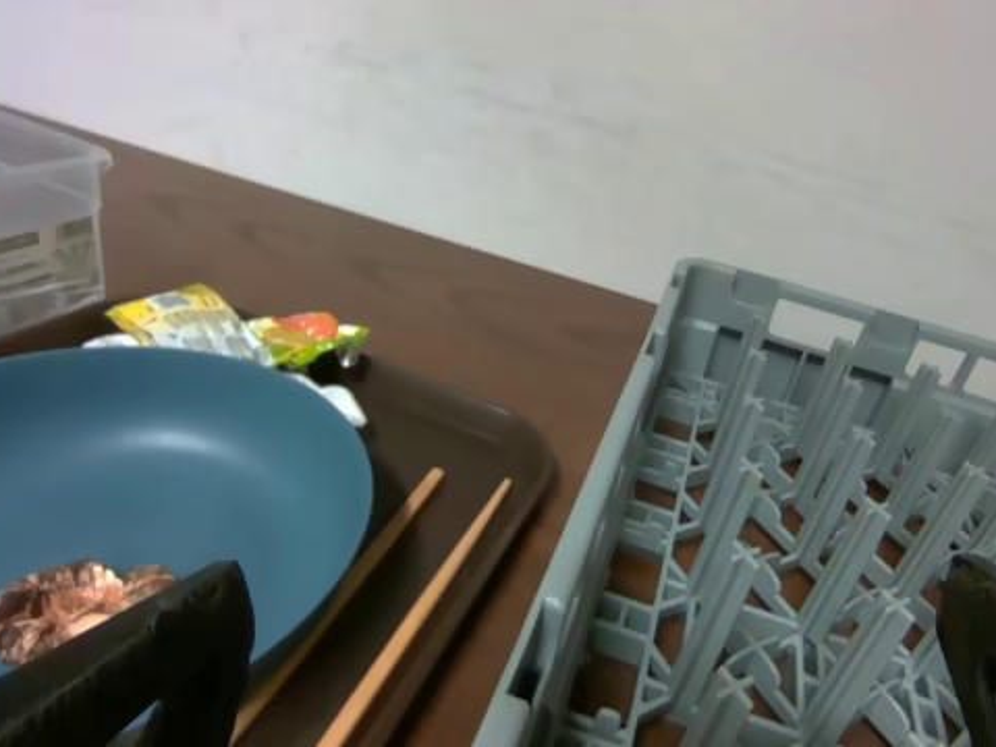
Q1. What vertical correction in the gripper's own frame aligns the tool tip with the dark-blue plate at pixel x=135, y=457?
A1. down 3.8 in

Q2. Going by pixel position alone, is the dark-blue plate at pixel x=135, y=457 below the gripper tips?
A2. no

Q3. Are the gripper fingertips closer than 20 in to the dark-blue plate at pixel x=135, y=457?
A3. yes

